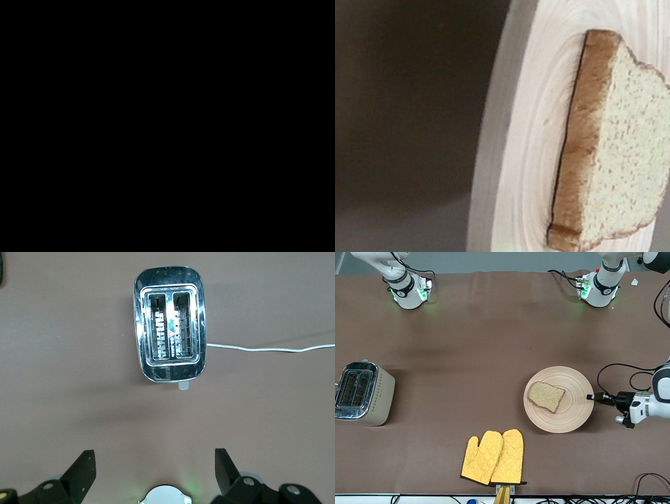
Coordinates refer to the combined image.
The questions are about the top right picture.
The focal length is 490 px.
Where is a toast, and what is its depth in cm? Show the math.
Location: (619, 156)
Edge pixels: (601, 242), (634, 56)
Size in the image = √((634 - 601)² + (242 - 56)²) = 189 px
True size ≈ 10.1 cm
Depth = focal length × true size / size in the image = 490 × 10.1 / 189 = 26.2 cm
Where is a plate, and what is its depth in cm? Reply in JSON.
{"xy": [608, 19], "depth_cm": 25.2}
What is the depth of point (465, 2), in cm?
27.7
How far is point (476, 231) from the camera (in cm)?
13.2
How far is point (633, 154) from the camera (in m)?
0.28
